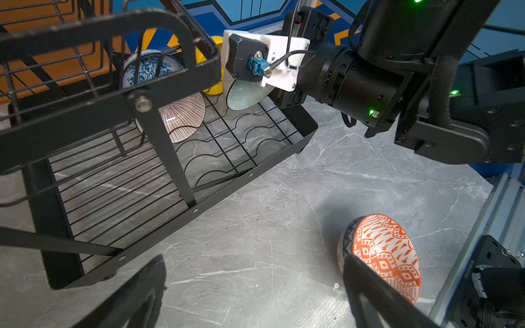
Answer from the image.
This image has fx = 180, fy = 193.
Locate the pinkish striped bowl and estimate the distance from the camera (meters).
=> x=184, y=113, 0.353 m
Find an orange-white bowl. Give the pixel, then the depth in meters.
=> x=381, y=249, 0.302 m
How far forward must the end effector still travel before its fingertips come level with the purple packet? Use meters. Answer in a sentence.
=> I can't tell, because I don't see any purple packet.
